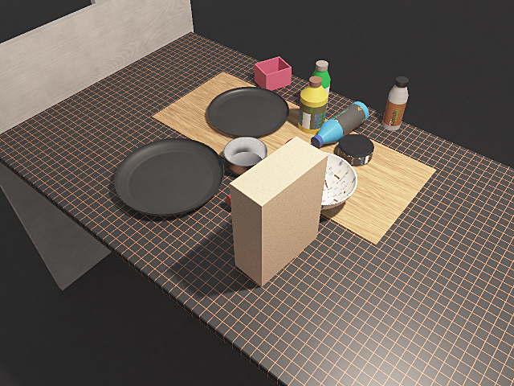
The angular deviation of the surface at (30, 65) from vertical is 0°.
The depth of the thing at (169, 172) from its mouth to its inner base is 1 in.
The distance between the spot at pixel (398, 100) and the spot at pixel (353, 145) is 7 in.
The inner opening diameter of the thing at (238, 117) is 8 in.
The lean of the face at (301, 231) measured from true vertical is 0°.
